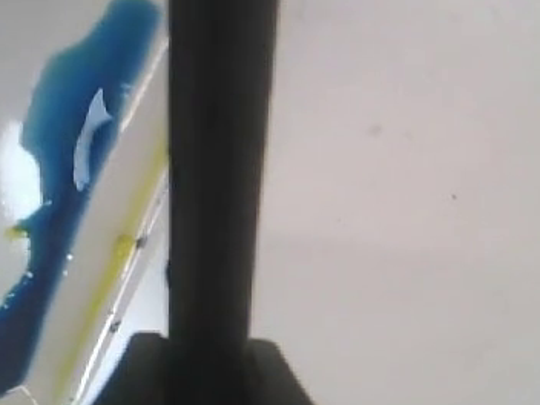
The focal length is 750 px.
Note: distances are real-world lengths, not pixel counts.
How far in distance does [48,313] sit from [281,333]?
0.083 m

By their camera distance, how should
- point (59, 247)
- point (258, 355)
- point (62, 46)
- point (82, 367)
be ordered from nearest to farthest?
point (258, 355), point (62, 46), point (59, 247), point (82, 367)

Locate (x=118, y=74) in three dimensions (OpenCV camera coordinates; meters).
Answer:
(-0.030, -0.025, 0.147)

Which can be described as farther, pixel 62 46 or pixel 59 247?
pixel 59 247

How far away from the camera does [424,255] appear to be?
0.240 m

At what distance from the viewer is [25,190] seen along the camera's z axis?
16.0 cm

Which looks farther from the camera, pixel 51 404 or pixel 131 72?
pixel 51 404

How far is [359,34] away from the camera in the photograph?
163 mm

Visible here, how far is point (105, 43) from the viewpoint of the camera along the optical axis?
14.1cm

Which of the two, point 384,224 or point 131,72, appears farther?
point 384,224

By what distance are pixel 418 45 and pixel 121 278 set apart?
0.089 metres

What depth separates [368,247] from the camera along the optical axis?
0.226 meters

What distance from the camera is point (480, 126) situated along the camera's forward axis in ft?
0.659

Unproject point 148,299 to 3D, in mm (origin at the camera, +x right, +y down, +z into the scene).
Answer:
(-33, 26, 200)

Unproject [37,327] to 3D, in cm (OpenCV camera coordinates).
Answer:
(-6.1, 3.3, 19.5)

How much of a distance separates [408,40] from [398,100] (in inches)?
0.67

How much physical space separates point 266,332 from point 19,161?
11.3cm

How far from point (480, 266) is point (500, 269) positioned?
0.011 m

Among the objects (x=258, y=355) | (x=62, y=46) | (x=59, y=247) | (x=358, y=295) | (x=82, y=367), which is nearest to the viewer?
(x=258, y=355)

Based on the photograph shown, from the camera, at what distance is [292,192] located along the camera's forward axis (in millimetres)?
194

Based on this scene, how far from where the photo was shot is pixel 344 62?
0.168 m

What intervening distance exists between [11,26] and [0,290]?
7.4cm

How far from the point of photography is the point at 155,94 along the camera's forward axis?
0.154 metres
